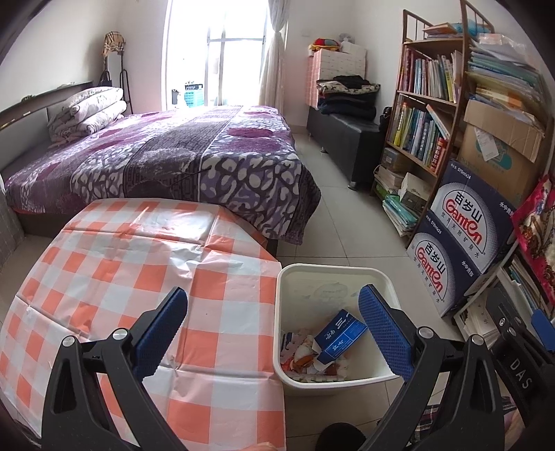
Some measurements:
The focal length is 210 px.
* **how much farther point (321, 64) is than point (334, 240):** 59.4 cm
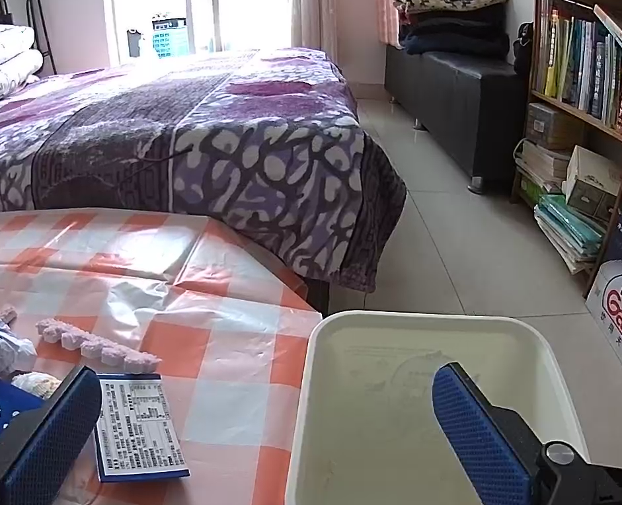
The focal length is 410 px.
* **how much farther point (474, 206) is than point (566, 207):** 32.6 cm
